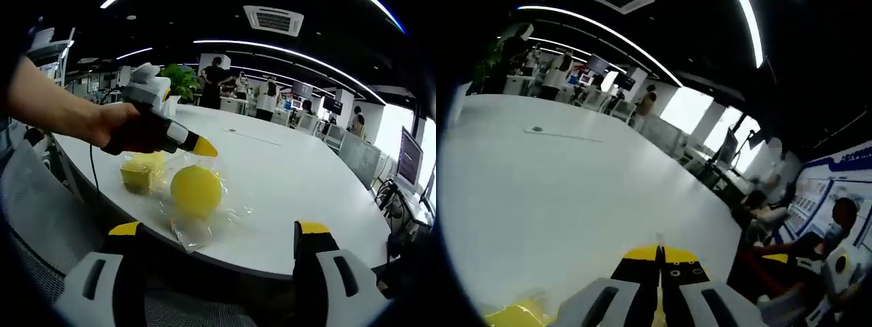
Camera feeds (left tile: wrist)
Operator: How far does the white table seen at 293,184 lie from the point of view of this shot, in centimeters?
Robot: The depth is 35.2 centimeters.
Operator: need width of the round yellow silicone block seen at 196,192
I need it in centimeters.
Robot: About 8.4 centimeters.
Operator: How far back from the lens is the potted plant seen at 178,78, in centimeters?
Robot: 70.4 centimeters or so.
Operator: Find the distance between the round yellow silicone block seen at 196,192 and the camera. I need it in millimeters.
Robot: That's 215 millimeters.
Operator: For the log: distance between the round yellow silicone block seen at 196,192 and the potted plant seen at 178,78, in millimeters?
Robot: roughly 743 millimeters
